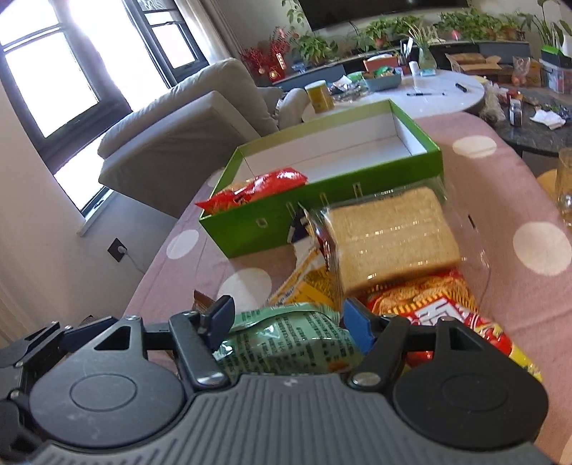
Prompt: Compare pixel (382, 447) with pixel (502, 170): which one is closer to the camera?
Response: The closer one is pixel (382, 447).

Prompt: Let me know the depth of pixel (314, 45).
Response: Depth: 180.0 cm.

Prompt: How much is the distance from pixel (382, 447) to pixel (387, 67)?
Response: Approximately 124.1 cm.

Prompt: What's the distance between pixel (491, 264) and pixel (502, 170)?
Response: It comes to 15.1 cm.

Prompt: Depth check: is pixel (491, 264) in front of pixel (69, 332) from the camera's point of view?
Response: No

